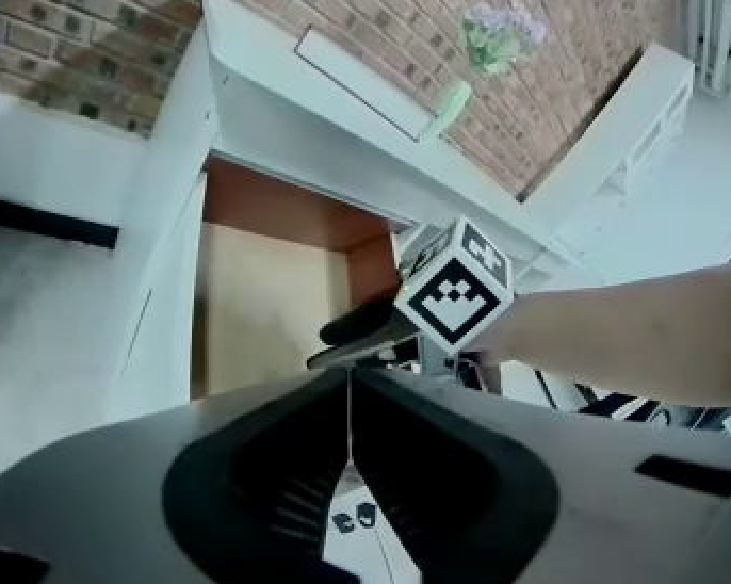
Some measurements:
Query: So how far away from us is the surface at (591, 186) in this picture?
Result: Estimated at 1454 millimeters.
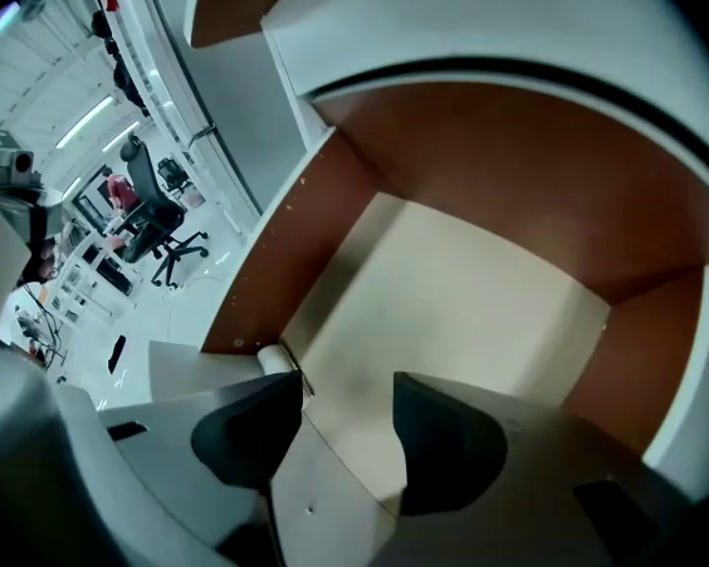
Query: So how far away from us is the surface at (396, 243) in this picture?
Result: Estimated at 196 millimeters.
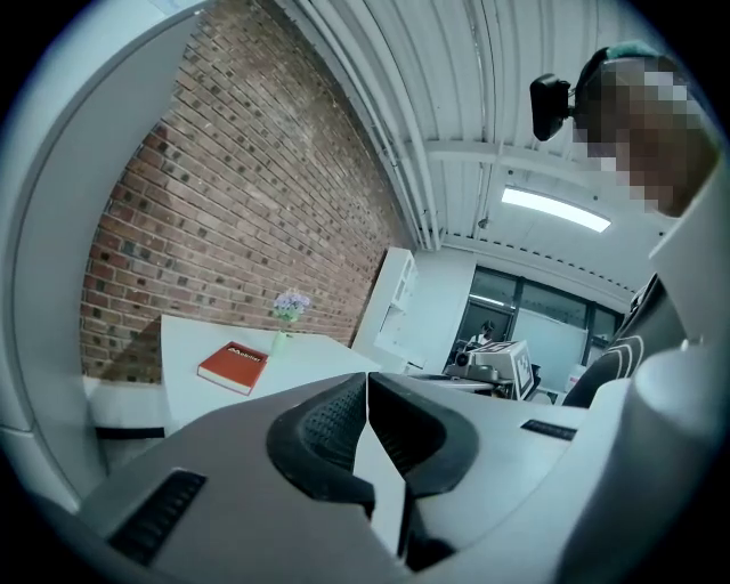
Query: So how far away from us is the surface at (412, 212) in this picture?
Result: Estimated at 2270 millimeters.
